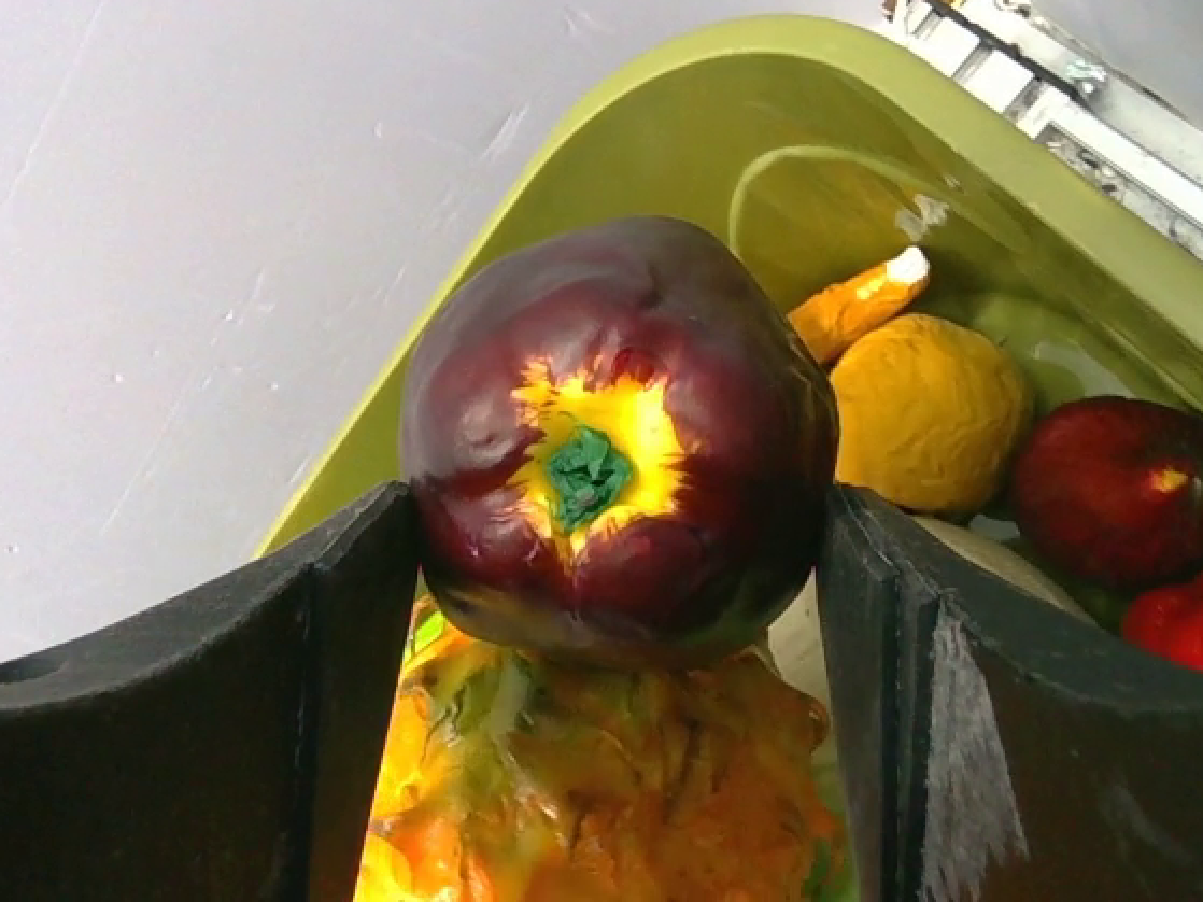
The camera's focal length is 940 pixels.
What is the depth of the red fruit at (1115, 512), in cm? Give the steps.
Physical span: about 4.6 cm
Edge pixels: (1100, 586), (1140, 398)
Apparent span = sqrt((1140 - 1100)^2 + (586 - 398)^2) = 192 px
Depth = focal length * physical span / apparent span = 940 * 4.6 / 192 = 22.5 cm
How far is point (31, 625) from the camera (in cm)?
37.4
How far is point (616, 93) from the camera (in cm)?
20.7
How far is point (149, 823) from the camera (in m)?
0.066
